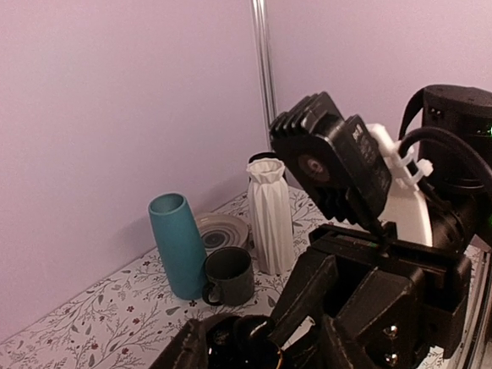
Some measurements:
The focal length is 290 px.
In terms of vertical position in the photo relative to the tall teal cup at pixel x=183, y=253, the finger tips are further down.
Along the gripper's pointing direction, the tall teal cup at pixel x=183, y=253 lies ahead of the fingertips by 33.4 cm.
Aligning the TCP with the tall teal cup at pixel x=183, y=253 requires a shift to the left.
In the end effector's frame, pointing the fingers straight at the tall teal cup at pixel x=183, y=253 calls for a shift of 14.4 cm left and 23.6 cm down.
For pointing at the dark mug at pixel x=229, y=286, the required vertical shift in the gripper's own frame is down.
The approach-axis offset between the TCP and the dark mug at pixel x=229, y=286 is 30.8 cm.
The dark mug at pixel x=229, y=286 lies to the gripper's left.
